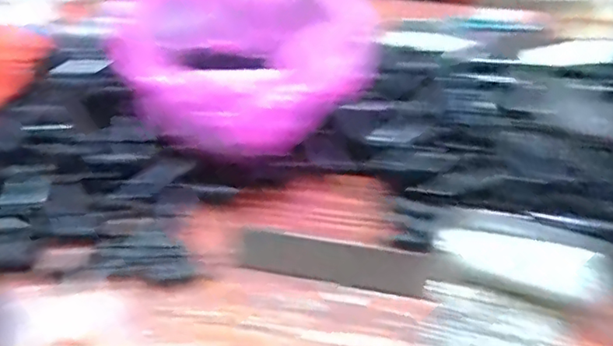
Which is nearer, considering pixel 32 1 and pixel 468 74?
pixel 468 74

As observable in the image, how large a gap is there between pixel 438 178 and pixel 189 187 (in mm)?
247

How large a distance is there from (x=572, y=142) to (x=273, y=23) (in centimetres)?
37.7

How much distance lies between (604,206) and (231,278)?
0.340 meters

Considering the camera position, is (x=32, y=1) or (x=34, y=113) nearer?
(x=34, y=113)

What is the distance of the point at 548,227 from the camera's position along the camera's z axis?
19.96 inches

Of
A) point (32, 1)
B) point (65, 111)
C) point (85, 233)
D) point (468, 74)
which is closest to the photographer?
point (85, 233)

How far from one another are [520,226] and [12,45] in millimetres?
566

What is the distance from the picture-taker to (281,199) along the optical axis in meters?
0.574

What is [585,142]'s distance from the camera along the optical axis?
0.556m

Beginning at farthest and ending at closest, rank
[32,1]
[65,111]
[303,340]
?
[32,1]
[65,111]
[303,340]

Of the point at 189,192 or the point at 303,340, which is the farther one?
the point at 189,192

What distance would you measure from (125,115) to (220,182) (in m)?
0.115

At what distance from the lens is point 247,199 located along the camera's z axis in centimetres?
56.7

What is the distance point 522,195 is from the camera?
0.532 meters

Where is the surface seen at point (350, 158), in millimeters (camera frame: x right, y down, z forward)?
(47, -15, 604)

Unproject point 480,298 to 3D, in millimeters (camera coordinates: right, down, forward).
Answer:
(142, 102, 461)

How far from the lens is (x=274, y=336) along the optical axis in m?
0.446

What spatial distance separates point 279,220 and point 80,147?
20.8 centimetres

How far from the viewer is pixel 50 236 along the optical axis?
1.707ft

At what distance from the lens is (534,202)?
52.6cm

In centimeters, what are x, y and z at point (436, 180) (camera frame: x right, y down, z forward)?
(12.8, 0.7, 56.1)

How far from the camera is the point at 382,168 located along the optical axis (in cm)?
58.7
